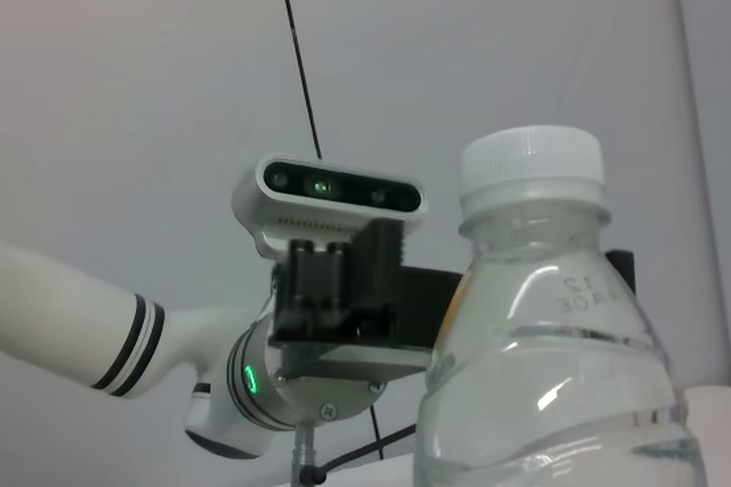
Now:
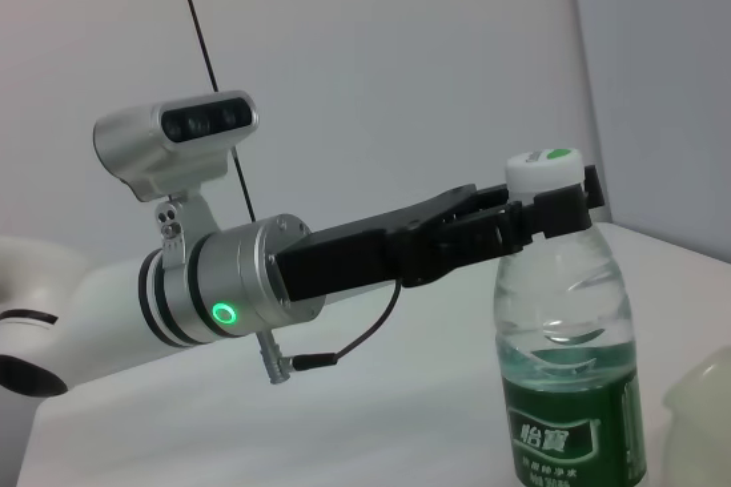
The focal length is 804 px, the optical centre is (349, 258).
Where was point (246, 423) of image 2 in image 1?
out of view
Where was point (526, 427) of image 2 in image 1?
out of view
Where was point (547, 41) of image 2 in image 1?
[677, 209]
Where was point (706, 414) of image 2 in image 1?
out of view
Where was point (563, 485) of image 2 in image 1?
out of view
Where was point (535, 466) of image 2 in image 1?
out of view
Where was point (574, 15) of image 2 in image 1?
[706, 184]
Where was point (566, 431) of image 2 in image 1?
out of view
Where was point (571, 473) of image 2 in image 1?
out of view
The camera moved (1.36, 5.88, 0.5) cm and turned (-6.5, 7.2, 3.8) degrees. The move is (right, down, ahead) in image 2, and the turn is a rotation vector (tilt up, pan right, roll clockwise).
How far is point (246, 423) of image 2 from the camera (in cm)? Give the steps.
In image 1: out of view, so can't triangulate
Estimated depth ≈ 58.5 cm
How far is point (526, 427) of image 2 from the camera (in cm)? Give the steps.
In image 1: out of view, so can't triangulate
Estimated depth ≈ 37.7 cm
